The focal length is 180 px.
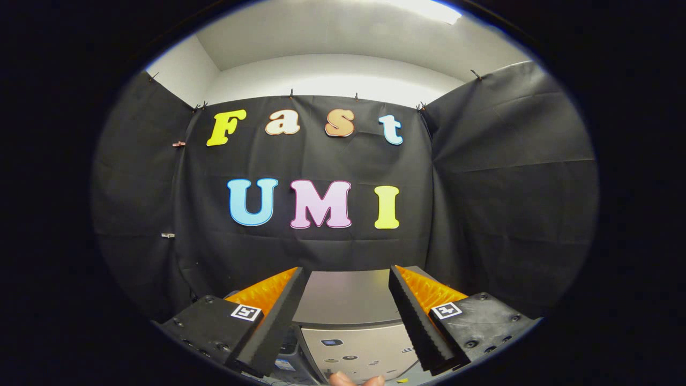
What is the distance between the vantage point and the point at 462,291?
723mm

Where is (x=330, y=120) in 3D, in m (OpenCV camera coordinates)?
(-0.114, -0.629, 1.094)

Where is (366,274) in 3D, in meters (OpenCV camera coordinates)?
(0.064, 0.281, 0.530)

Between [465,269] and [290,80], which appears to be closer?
[465,269]

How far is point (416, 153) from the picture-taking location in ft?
3.673

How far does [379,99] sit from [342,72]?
1.681ft

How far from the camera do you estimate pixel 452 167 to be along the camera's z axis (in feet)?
2.968

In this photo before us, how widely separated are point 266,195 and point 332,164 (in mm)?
460

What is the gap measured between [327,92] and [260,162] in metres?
0.819

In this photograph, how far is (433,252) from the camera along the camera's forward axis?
997 millimetres

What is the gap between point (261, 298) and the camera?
0.286 feet

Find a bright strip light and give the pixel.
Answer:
(429, 9)

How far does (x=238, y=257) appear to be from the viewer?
34.43 inches

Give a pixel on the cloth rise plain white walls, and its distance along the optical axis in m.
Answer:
(332, 78), 1.158 m

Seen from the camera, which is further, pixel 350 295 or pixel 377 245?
pixel 377 245

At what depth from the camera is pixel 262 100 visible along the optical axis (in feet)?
3.356

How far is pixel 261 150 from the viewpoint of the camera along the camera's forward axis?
989 millimetres

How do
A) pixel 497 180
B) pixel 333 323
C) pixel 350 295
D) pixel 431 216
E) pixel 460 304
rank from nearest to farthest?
pixel 460 304, pixel 333 323, pixel 350 295, pixel 497 180, pixel 431 216

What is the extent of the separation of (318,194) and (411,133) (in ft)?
2.742
